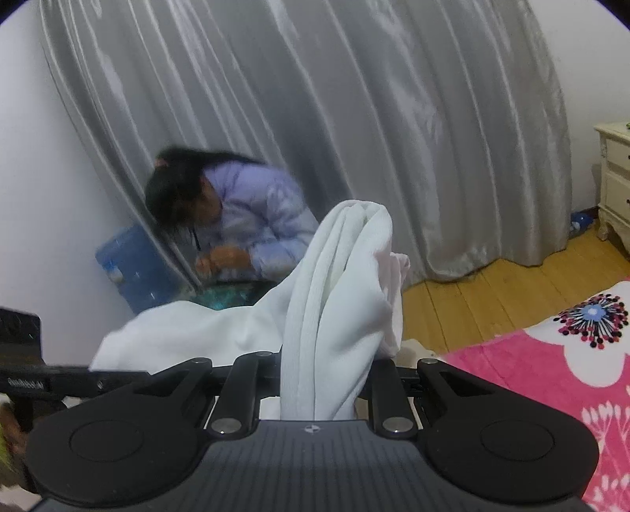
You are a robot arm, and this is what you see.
Input: How far into the scene is the spot at pixel (68, 287), counting from the camera, in inches?
Output: Estimated at 33.1 inches.
Input: Report the point-to-point distance between the spot at pixel (326, 93) and the spot at pixel (432, 305). Use inches.
Output: Around 34.0 inches, point to point.
Input: The spot at pixel (326, 93) is how far from the camera, in inches?
Output: Looks like 32.3 inches.
